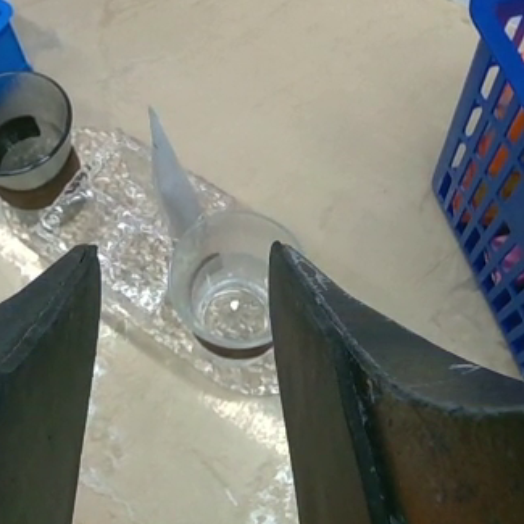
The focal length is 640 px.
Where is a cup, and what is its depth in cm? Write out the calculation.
Pixel: (220, 258)
Endpoints: (208, 350), (244, 212)
Apparent size = √((244 − 208)² + (350 − 212)²) = 143 px
Physical size ≈ 8.9 cm
Distance = focal length × physical size / apparent size = 640 × 8.9 / 143 = 39.8 cm
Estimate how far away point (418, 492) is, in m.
0.058
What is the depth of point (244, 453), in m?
0.429
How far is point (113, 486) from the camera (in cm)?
42.4
